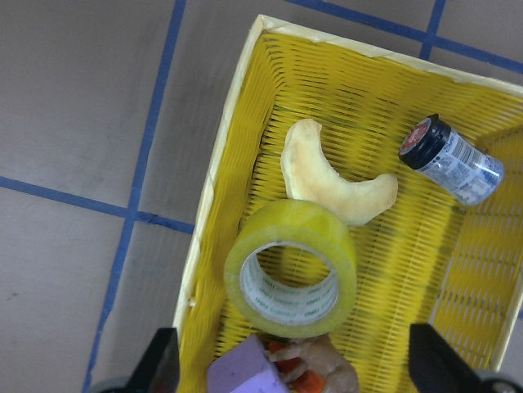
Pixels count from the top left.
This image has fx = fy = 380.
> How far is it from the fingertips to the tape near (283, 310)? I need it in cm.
19 centimetres
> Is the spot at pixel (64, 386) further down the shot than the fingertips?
yes
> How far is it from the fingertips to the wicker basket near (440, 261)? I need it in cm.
28 centimetres
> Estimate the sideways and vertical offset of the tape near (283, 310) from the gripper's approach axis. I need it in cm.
right 1 centimetre and down 6 centimetres
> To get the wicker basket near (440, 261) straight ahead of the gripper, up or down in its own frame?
down
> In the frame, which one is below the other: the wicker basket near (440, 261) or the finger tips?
the finger tips
